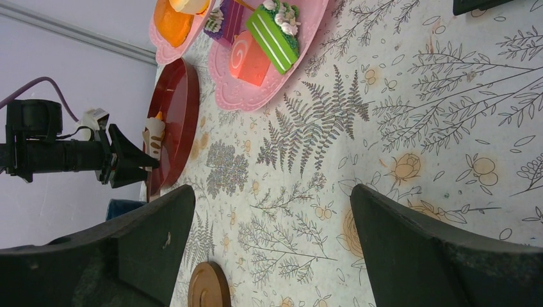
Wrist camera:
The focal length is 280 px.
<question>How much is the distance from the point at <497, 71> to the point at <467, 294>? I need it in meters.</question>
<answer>0.151 m.</answer>
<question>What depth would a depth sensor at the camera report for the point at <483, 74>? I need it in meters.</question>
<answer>0.163 m.</answer>
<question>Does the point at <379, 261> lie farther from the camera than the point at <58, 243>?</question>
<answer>Yes.</answer>
